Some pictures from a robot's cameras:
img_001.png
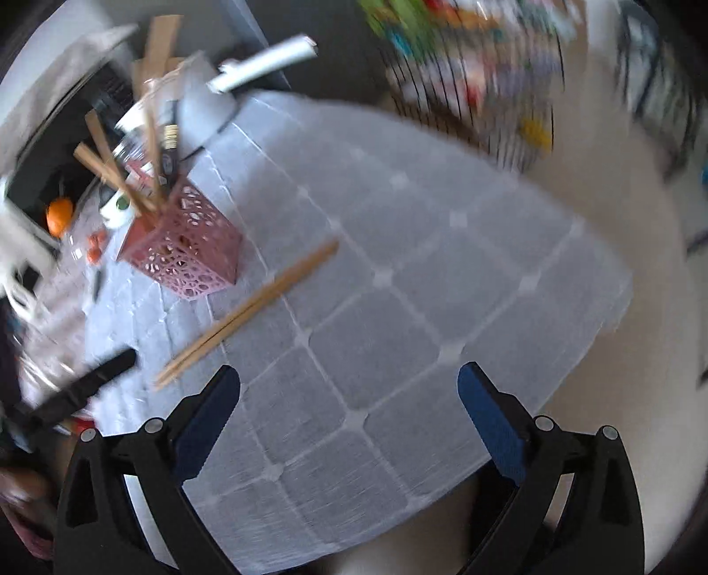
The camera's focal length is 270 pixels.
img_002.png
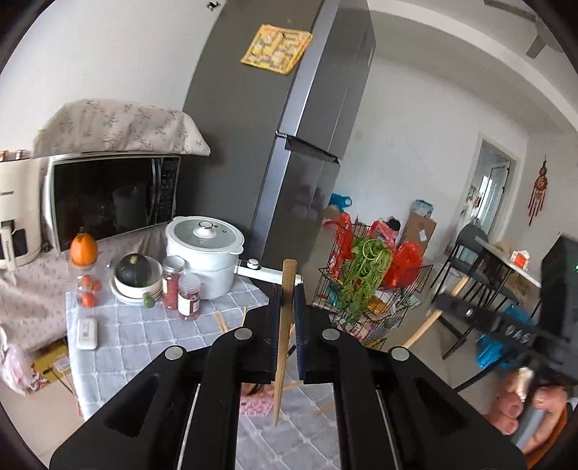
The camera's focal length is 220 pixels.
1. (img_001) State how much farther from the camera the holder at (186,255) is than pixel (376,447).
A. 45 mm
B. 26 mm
A
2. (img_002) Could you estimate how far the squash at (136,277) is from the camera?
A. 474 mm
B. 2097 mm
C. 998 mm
A
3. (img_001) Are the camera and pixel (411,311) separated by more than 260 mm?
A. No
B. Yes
A
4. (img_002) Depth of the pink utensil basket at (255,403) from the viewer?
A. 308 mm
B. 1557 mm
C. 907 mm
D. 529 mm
A
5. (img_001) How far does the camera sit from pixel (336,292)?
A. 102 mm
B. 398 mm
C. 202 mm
C
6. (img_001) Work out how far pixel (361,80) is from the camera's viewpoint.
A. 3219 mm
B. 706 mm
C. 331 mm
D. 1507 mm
B
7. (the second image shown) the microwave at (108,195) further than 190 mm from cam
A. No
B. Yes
B
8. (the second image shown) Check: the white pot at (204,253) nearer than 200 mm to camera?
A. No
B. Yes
A
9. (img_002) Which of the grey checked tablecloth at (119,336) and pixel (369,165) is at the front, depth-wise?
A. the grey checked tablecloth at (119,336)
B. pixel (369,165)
A
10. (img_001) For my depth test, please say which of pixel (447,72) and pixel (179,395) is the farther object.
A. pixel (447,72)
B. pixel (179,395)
A
